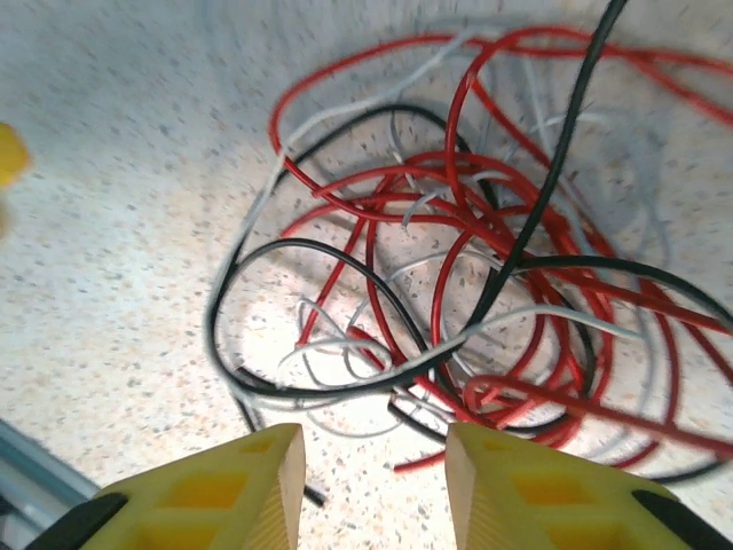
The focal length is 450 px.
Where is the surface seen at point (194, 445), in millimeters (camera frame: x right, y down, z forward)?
(-84, 80, 216)

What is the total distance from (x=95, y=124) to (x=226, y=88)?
7.3 cm

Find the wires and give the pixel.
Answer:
(458, 288)

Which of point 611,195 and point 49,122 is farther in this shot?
point 49,122

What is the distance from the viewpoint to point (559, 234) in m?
0.15

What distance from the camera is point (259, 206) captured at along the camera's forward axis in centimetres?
18.8

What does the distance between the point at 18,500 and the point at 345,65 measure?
30.5 cm

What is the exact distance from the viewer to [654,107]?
14.2cm

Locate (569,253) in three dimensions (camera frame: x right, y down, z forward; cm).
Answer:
(6.6, -0.8, 14.6)

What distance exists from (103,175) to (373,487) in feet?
0.62

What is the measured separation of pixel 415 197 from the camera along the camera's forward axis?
0.543 ft

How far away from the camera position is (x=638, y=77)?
0.468 feet

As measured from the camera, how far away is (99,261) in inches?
8.63

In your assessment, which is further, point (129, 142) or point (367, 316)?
point (129, 142)

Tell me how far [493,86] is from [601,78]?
0.113 ft

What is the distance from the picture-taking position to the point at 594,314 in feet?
0.50

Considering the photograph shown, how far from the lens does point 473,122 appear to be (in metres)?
0.16

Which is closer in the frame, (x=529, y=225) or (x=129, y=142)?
(x=529, y=225)
